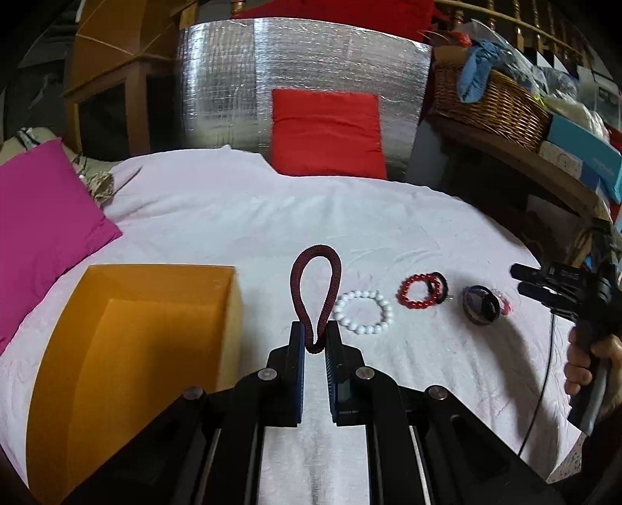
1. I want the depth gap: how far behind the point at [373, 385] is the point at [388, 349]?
Roughly 160 millimeters.
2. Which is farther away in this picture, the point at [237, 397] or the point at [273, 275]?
The point at [273, 275].
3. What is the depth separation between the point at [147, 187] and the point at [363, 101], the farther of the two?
Roughly 289 millimeters.
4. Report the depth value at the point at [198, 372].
Roughly 186 millimeters.
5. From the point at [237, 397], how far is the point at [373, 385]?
Roughly 43 millimeters.
